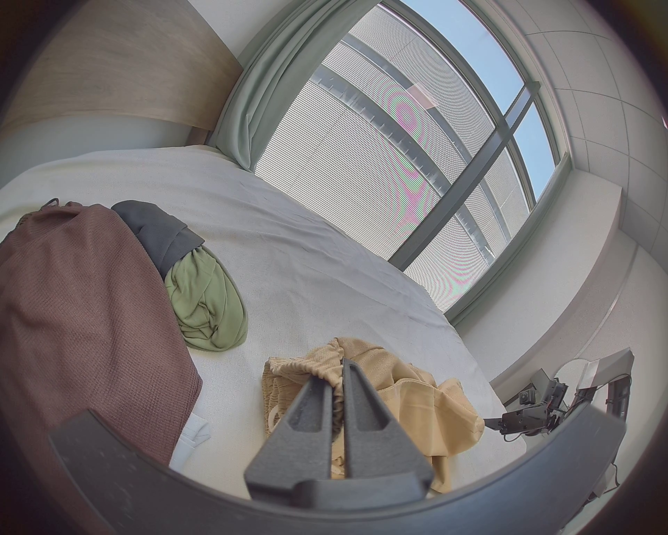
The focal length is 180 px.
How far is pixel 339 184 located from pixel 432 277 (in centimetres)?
118.7

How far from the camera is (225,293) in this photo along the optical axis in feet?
0.69

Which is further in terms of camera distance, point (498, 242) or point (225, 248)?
point (498, 242)

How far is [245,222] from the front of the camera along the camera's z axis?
43.0 cm

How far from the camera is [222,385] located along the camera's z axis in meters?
0.15

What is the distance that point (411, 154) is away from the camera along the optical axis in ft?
3.57

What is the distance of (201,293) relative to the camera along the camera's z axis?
0.18 metres

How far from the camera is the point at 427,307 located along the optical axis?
3.342ft

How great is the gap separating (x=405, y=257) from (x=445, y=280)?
1.976 feet

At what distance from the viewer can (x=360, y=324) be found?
41.8 centimetres

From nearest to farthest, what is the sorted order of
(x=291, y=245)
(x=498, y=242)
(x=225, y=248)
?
(x=225, y=248) < (x=291, y=245) < (x=498, y=242)

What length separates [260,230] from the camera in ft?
1.48

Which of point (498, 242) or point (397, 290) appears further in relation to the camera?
point (498, 242)

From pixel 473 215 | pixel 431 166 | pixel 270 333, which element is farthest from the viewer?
pixel 473 215

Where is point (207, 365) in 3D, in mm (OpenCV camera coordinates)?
(-139, 107, 158)

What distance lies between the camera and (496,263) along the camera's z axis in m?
1.47

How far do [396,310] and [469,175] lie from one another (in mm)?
1348

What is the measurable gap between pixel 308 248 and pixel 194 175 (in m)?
0.44

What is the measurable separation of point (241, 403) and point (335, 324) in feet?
0.77

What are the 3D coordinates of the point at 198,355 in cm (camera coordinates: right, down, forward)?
(-15.1, 9.8, 15.9)

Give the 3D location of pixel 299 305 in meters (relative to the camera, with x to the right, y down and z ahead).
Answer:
(-0.065, 0.071, 0.335)

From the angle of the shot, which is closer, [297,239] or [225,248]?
[225,248]

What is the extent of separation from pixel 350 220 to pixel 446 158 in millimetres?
932
